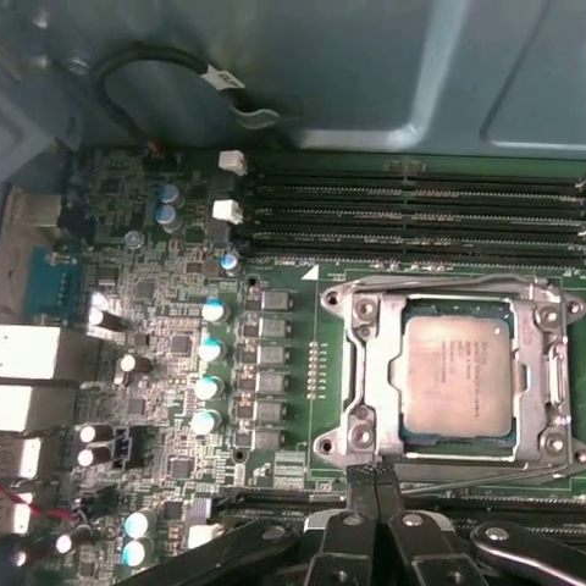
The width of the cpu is four centimetres.
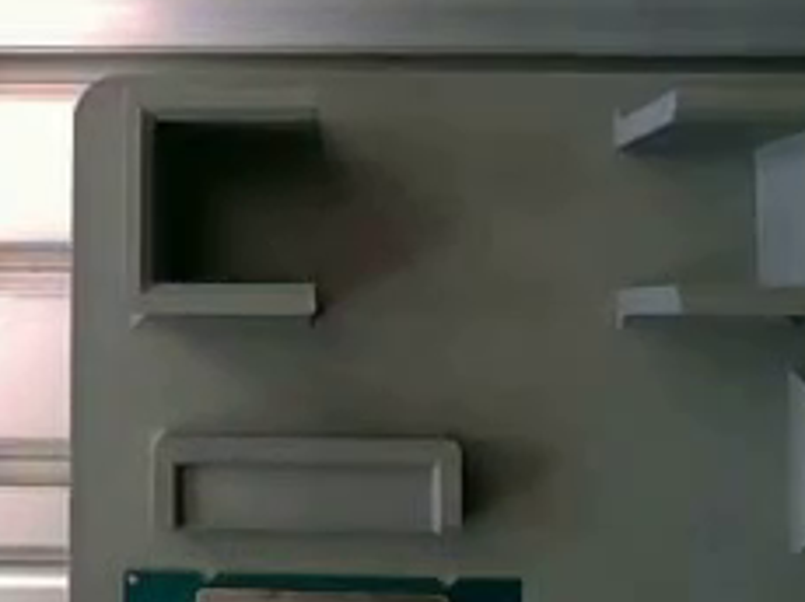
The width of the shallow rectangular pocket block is two centimetres.
